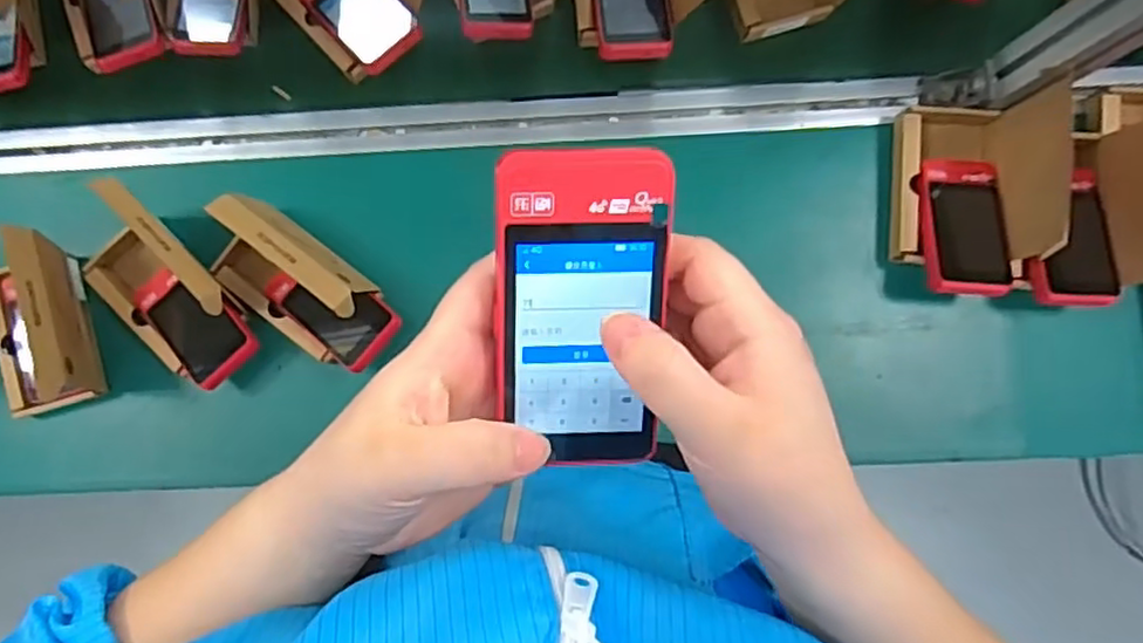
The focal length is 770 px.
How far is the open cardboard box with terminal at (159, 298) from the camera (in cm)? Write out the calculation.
Edge pixels: (91, 184), (254, 354)
True size ≈ 19.9 cm
Size in the image = √((254 − 91)² + (354 − 184)²) = 236 px
Distance = focal length × true size / size in the image = 770 × 19.9 / 236 = 64.9 cm
